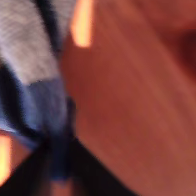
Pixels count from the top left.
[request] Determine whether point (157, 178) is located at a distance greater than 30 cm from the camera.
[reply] No.
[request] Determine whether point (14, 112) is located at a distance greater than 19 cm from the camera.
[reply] No.
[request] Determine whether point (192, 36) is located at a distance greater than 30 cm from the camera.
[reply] No.
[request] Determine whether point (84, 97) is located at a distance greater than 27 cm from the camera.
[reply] No.
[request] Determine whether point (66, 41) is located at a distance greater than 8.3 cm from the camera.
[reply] Yes.
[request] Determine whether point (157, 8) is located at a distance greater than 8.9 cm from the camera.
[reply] Yes.
